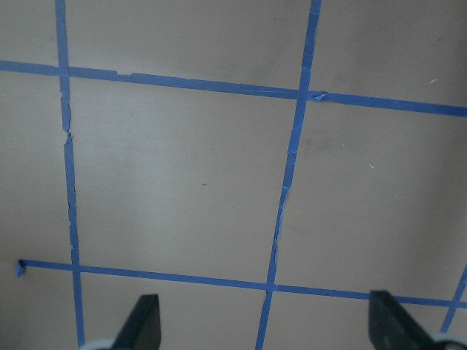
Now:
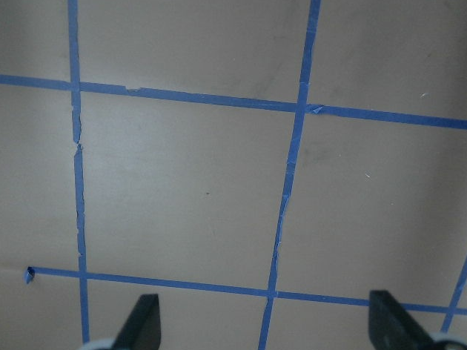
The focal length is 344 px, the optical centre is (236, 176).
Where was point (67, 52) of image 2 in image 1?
[55, 34]
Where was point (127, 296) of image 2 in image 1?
[122, 290]
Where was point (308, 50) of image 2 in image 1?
[311, 33]
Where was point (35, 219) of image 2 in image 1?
[25, 211]
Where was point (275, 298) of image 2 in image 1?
[274, 291]
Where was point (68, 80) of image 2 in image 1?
[56, 65]
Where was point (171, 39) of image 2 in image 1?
[165, 21]
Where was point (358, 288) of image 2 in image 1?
[359, 282]
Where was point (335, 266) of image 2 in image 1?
[336, 259]
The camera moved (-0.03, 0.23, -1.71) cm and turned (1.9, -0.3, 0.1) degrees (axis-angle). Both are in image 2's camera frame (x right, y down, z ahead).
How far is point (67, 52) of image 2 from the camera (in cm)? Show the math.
In image 1: (55, 34)
Lens distortion: small
With the camera's turn undone = (55, 34) rotated by (-1.9, 0.3, -0.1) degrees = (59, 48)
Shift in x = 59 - 67 = -8 px, too small to triangulate
Estimated depth ~ 35.8 cm
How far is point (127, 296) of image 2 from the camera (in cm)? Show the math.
In image 1: (122, 290)
Lens distortion: small
With the camera's turn undone = (122, 290) rotated by (-1.9, 0.3, -0.1) degrees = (123, 303)
Shift in y = 303 - 296 = 7 px, too small to triangulate
Estimated depth ~ 45.0 cm
